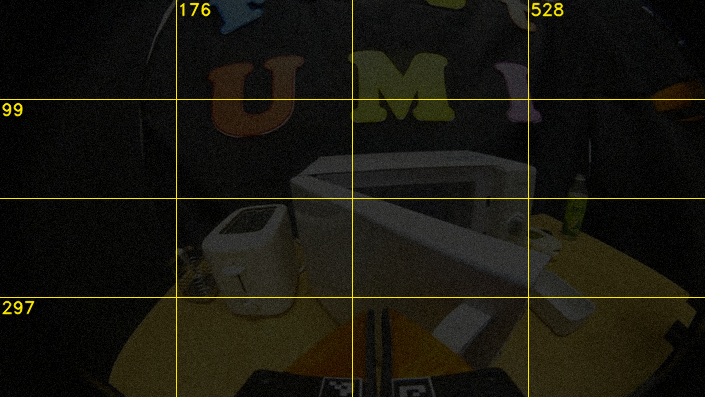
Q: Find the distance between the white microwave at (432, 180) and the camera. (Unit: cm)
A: 36.2 centimetres
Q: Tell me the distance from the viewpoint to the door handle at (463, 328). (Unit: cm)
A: 10.1 centimetres
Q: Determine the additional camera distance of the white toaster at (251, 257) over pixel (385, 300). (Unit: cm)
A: 14.3 centimetres
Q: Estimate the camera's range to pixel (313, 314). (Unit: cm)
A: 36.6 centimetres
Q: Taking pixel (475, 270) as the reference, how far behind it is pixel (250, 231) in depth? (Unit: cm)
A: 25.8 centimetres
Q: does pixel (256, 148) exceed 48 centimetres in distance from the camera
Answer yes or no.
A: Yes
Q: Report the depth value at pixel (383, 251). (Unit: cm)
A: 17.1 centimetres
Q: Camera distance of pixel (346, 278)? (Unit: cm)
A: 24.0 centimetres
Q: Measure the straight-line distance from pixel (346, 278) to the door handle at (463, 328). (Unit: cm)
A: 15.4 centimetres
